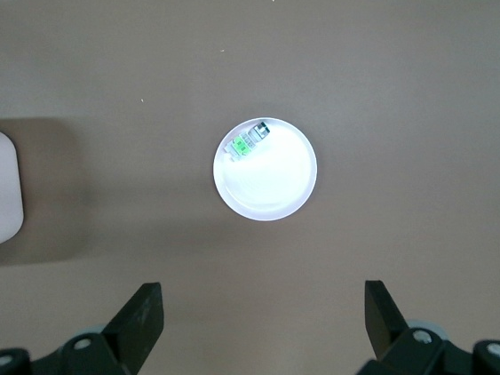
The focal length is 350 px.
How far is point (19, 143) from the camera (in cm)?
59.7
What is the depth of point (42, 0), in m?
0.58
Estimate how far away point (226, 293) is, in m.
0.64
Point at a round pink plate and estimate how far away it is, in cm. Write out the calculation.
Pixel: (266, 194)
Edge pixels: (213, 169), (317, 169)
Apparent size = 317 − 213 = 104 px
Physical size ≈ 18.6 cm
Depth = focal length × physical size ÷ apparent size = 350 × 18.6 ÷ 104 = 62.6 cm
